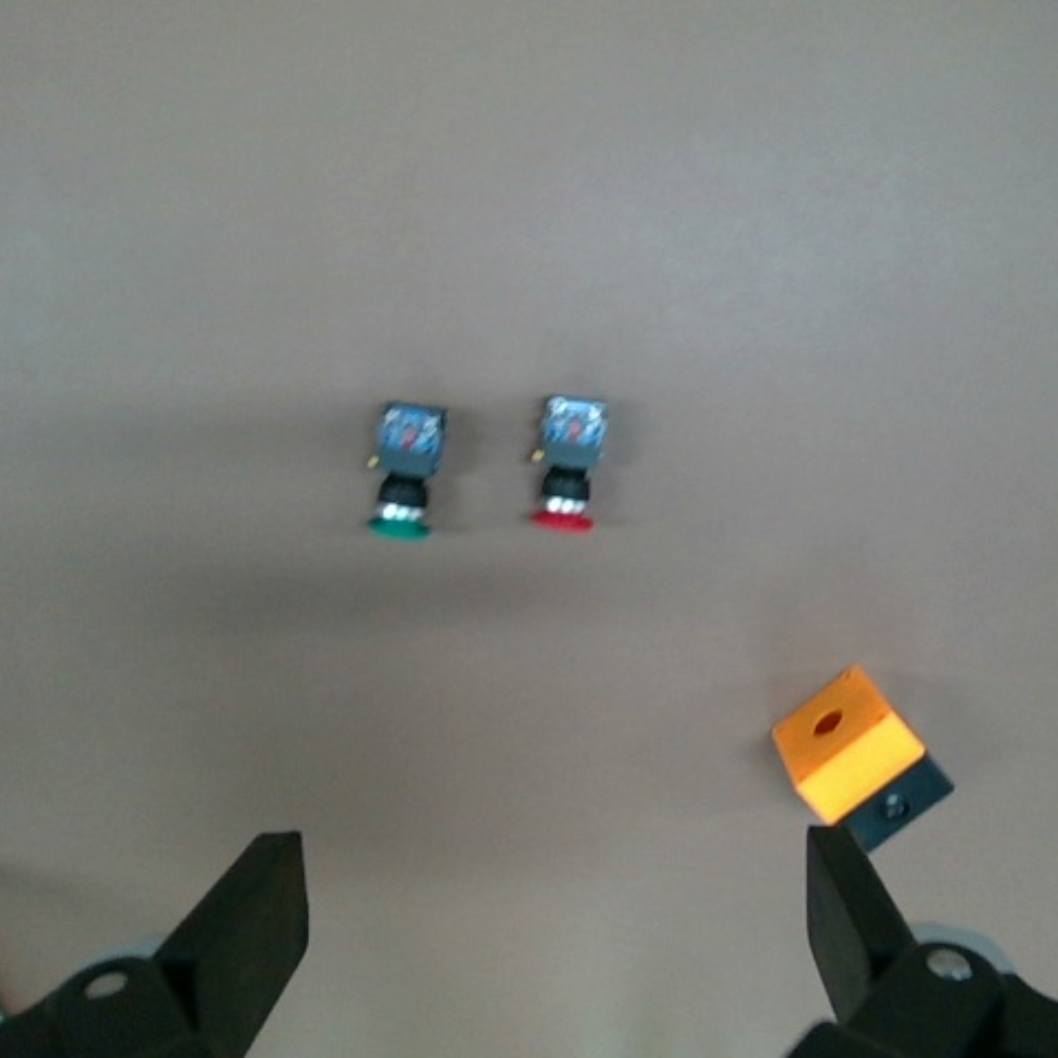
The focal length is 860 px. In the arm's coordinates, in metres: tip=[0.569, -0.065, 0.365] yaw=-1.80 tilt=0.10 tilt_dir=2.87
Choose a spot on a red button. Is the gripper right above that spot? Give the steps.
Red button: at (565, 466)
Where the gripper would land: (592, 498)
Error right in the image ≈ -0.016 m
Error up in the image ≈ 0.023 m
Image right, in the arm's axes = (cos(yaw), sin(yaw)) = (cos(-1.80), sin(-1.80)) = (-0.227, -0.974)
Image up, in the arm's axes = (-sin(yaw), cos(yaw)) = (0.974, -0.227)
Move = error right * image right + error up * image up = -0.016 * (-0.227, -0.974) + 0.023 * (0.974, -0.227) = (0.026, 0.010) m
New position = tip + move = (0.569, -0.065) + (0.026, 0.010) = (0.595, -0.055) m
Length of the move = sqrt(0.026^2 + 0.010^2) = 0.028 m
Lined up (within 0.02 m)? 0.028 >= 0.02, so no
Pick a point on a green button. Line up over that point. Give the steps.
Green button: at (404, 470)
Where the gripper would land: (592, 498)
Error right in the image ≈ -0.109 m
Error up in the image ≈ 0.023 m
Image right, in the arm's axes = (cos(yaw), sin(yaw)) = (cos(-1.80), sin(-1.80)) = (-0.227, -0.974)
Image up, in the arm's axes = (-sin(yaw), cos(yaw)) = (0.974, -0.227)
Move = error right * image right + error up * image up = -0.109 * (-0.227, -0.974) + 0.023 * (0.974, -0.227) = (0.047, 0.101) m
New position = tip + move = (0.569, -0.065) + (0.047, 0.101) = (0.616, 0.036) m
Length of the move = sqrt(0.047^2 + 0.101^2) = 0.111 m
Already lined up (within 0.02 m)? 0.111 >= 0.02, so no
